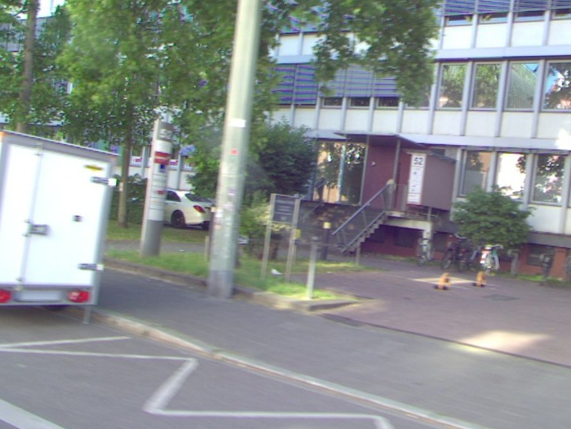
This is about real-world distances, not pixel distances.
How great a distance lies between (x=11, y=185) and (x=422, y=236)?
50.8 ft

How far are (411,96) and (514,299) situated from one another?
498 centimetres

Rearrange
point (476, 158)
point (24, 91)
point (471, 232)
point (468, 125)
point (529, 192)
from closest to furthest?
point (24, 91) → point (471, 232) → point (529, 192) → point (468, 125) → point (476, 158)

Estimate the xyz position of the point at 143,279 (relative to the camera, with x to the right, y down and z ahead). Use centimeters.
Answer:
(-249, 113, 1183)

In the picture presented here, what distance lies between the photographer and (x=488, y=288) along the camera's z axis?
15869 mm

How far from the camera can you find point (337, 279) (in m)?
14.6

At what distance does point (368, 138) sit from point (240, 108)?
17.6 meters

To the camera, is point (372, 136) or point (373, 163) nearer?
point (372, 136)

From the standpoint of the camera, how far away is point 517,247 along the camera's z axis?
2289 centimetres

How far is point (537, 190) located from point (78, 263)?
18825 mm

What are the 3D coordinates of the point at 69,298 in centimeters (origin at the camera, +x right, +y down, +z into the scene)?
(-248, 95, 783)

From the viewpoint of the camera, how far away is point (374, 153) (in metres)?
27.1

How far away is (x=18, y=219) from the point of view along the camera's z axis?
24.2ft

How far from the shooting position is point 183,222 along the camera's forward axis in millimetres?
25959

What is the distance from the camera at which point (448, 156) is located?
24.8 meters

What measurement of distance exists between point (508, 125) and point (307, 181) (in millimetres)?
7947

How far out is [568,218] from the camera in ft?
71.1

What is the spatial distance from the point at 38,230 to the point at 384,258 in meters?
16.7

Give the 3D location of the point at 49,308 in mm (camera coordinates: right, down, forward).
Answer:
(-2798, 1099, 8070)

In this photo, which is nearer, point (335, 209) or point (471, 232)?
point (471, 232)

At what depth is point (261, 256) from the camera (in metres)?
16.3

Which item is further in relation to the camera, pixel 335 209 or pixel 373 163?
pixel 373 163

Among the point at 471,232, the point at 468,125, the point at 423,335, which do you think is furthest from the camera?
the point at 468,125
